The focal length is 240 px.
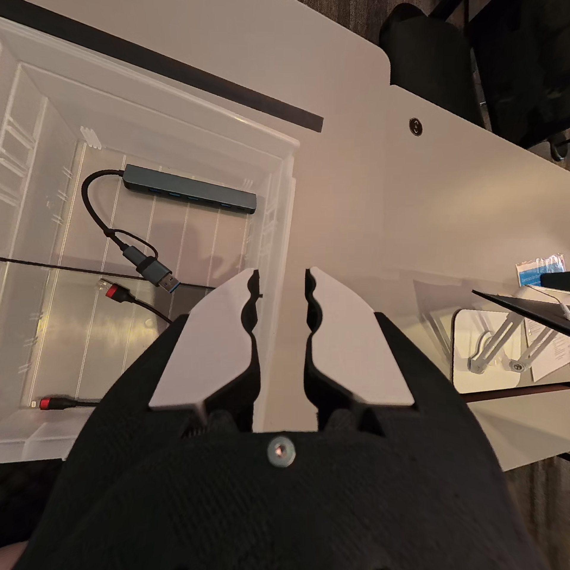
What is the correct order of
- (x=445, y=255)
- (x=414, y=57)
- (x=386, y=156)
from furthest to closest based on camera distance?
(x=414, y=57) → (x=445, y=255) → (x=386, y=156)

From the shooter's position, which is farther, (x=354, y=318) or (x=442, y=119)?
(x=442, y=119)

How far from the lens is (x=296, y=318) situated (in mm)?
324

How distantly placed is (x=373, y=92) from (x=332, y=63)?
0.08 metres

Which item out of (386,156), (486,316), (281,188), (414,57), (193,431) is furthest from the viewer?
(414,57)

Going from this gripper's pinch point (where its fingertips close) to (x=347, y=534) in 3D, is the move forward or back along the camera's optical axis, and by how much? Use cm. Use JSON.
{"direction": "back", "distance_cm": 10.5}

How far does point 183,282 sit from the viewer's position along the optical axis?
27.2 cm

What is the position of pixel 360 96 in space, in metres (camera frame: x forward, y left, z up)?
(0.376, -0.119, 0.296)

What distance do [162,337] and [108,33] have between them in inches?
14.22

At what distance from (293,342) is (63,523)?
0.28 meters

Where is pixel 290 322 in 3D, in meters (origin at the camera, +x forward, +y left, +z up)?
(0.321, -0.008, -0.051)

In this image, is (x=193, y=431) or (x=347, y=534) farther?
(x=193, y=431)

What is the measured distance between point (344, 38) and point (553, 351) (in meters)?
0.85

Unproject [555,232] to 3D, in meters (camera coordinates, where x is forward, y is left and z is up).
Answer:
(0.636, -0.719, 0.139)

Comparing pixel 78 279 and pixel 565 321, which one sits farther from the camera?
pixel 565 321

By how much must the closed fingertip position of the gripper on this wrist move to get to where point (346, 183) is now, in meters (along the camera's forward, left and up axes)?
(0.216, -0.094, 0.146)

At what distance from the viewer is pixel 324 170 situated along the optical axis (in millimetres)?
348

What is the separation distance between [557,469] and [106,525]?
10.015ft

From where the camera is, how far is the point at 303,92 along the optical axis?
33.8 centimetres

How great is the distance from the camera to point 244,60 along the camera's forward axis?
0.31 m

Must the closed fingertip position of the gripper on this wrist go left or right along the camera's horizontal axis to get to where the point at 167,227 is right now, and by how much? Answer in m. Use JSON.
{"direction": "left", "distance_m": 0.130}

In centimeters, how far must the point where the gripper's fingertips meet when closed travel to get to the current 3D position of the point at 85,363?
23.2

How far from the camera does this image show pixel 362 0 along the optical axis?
1286 millimetres

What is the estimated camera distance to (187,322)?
91mm

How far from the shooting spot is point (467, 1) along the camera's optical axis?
1576 mm

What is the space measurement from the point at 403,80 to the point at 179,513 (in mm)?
1069

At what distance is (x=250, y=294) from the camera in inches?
4.21
